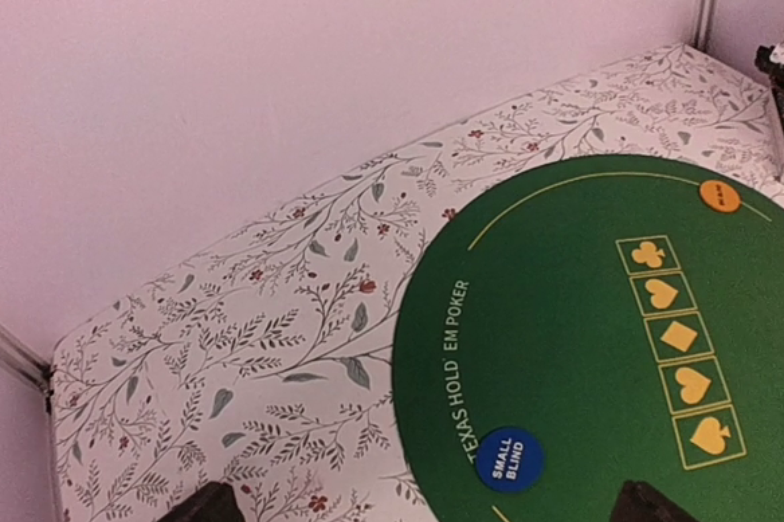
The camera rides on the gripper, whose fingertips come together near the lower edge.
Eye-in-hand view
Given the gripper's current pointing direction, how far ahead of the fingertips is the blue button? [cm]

Roughly 16.3 centimetres

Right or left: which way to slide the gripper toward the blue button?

Right

